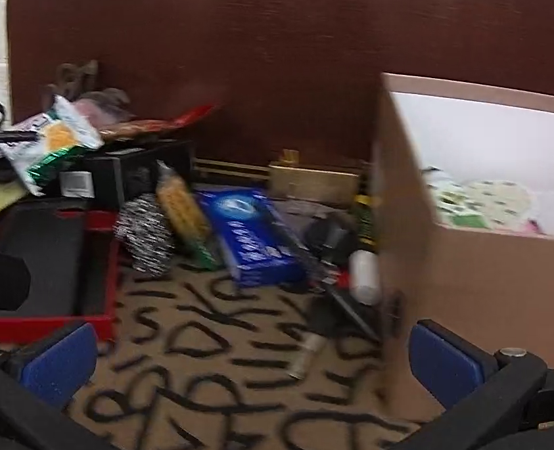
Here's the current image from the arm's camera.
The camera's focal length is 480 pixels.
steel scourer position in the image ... (144,234)
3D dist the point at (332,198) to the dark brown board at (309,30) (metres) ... 0.154
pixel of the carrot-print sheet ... Not in view.
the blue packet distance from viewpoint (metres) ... 0.356
